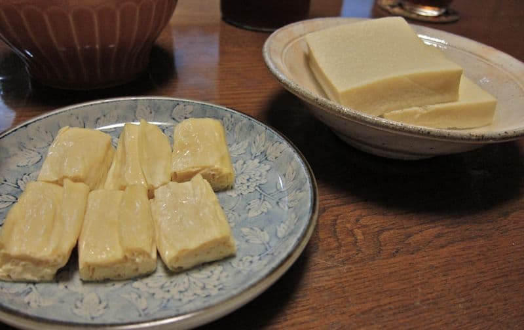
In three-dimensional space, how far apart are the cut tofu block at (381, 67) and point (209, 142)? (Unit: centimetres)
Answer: 10.3 cm
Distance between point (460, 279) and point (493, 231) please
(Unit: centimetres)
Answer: 3.9 cm
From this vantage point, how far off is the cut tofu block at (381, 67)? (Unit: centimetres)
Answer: 29.4 cm
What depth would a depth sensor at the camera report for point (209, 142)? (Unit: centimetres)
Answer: 27.2 cm
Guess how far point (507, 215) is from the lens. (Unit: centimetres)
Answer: 27.0 cm
